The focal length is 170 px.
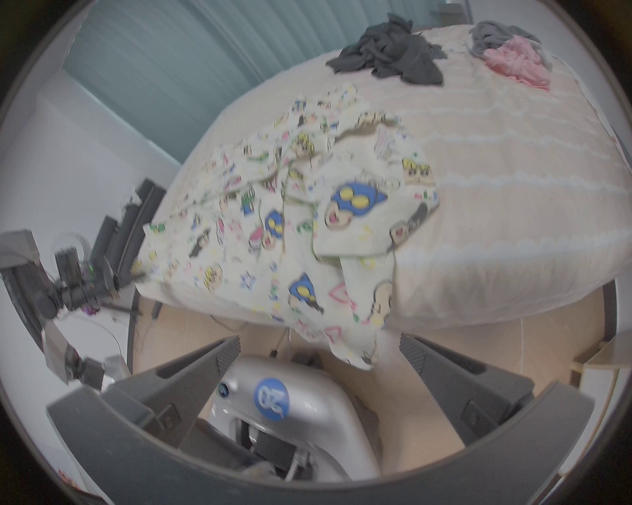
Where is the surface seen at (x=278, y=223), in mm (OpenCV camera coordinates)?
(-46, -36, 206)

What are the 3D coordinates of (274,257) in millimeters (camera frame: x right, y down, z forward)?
(-49, 6, 198)

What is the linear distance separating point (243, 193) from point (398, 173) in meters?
0.231

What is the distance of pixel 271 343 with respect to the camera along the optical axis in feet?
2.058

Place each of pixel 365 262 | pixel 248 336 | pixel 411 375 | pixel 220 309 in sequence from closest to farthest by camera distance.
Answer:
pixel 365 262 → pixel 220 309 → pixel 411 375 → pixel 248 336

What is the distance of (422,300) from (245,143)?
495mm

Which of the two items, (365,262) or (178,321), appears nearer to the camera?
(365,262)

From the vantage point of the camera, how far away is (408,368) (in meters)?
0.417

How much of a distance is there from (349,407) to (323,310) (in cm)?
28.1

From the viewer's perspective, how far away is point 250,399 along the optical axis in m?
0.305

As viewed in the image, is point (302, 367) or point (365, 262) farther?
point (302, 367)

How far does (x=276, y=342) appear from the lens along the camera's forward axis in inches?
24.42

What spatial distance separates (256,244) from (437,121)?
0.307 meters

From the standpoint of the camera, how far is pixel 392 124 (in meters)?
0.180

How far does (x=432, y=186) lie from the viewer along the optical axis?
0.447 feet

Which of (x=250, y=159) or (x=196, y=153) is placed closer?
(x=250, y=159)

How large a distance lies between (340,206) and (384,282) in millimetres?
73

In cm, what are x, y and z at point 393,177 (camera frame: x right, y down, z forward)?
(8.0, -7.6, 15.7)

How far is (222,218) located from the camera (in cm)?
26.5

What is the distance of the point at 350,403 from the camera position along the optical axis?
0.272 meters

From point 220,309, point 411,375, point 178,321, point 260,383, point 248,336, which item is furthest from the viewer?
point 178,321

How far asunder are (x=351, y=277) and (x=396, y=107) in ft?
0.950

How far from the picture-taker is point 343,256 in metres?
0.141
